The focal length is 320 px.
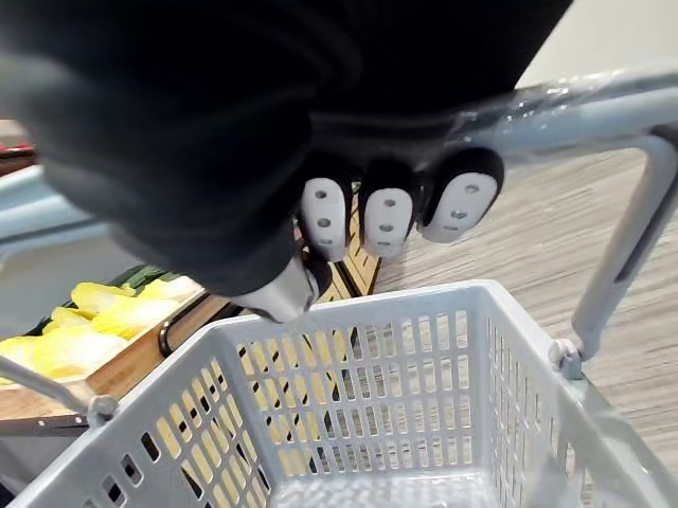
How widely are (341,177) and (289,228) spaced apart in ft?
0.055

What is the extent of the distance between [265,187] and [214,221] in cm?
1.2

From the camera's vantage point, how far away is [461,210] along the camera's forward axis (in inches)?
3.08

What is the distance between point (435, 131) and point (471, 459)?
33.5 centimetres

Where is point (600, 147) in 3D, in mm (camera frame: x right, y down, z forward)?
(54, -24, 63)

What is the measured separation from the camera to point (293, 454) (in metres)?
0.335

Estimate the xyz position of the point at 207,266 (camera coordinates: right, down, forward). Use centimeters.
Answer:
(-2.7, 0.0, 6.9)

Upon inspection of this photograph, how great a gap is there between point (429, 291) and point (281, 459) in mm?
237

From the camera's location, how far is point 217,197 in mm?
57

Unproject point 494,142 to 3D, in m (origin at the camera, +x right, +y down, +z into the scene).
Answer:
(0.034, -0.026, 0.066)

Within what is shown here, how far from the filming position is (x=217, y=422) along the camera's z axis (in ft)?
0.929

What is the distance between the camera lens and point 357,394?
31.0 centimetres

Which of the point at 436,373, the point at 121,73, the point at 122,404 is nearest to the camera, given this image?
the point at 121,73

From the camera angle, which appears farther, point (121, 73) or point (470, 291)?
point (470, 291)

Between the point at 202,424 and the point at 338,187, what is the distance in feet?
0.879

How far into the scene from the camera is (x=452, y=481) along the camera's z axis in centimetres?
30.4

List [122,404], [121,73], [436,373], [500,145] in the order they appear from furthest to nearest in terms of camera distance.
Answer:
[436,373], [122,404], [500,145], [121,73]

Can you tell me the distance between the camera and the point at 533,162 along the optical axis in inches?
2.64

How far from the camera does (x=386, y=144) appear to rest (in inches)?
2.80

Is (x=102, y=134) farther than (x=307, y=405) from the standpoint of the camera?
No

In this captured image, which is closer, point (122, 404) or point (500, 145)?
point (500, 145)

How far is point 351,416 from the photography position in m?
0.318

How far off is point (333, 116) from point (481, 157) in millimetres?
32
